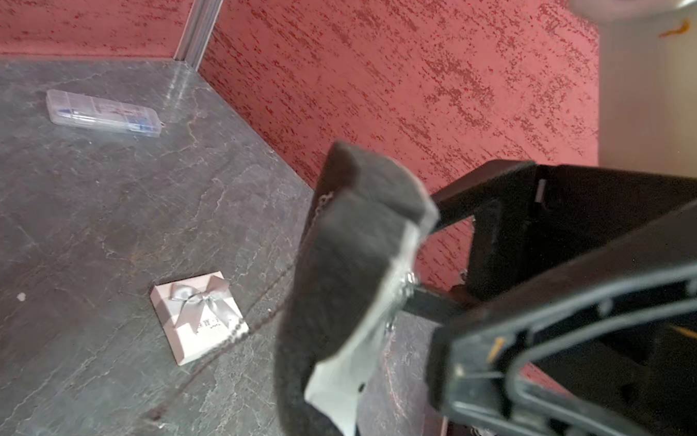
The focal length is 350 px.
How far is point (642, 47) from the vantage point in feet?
0.34

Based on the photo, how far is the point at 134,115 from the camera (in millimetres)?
467

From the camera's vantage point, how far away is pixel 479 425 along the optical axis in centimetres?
6.6

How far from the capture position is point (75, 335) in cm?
28.0

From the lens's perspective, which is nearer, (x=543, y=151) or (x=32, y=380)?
(x=32, y=380)

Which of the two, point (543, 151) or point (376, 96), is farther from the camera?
point (376, 96)

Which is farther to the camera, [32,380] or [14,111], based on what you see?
[14,111]

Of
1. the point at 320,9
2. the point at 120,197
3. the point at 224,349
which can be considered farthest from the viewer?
the point at 320,9

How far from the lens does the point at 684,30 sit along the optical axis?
3.74 inches

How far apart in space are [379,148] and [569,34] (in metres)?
0.30

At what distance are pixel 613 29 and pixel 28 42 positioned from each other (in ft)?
2.08

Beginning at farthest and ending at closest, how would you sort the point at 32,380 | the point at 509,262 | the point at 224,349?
the point at 224,349 > the point at 32,380 > the point at 509,262

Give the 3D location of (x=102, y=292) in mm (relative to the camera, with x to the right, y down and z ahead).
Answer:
(-232, 66, 314)

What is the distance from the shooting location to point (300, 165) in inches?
27.80

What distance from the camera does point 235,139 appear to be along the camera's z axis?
606mm

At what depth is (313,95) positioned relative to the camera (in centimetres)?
65.1

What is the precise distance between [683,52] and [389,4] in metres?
0.54

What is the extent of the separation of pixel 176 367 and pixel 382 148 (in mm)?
463

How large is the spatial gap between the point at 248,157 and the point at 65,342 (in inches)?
15.11

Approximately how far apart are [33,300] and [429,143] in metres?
0.55

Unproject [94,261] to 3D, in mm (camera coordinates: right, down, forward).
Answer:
(-250, 40, 327)

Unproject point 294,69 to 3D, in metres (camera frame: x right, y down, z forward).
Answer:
(-0.101, -0.255, 0.648)

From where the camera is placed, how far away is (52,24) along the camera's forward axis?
46.0 cm
